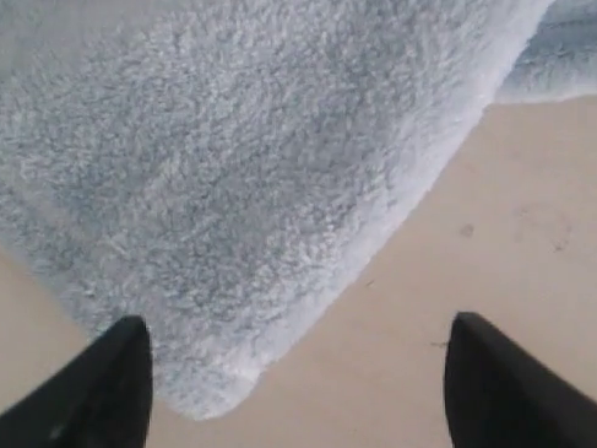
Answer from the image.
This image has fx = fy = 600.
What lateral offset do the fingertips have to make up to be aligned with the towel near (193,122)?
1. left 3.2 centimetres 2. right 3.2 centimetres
1.

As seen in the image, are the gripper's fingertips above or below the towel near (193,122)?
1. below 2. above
1.

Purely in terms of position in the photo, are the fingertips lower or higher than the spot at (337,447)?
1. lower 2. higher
2.

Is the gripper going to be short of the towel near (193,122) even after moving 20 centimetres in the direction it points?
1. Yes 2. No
2.

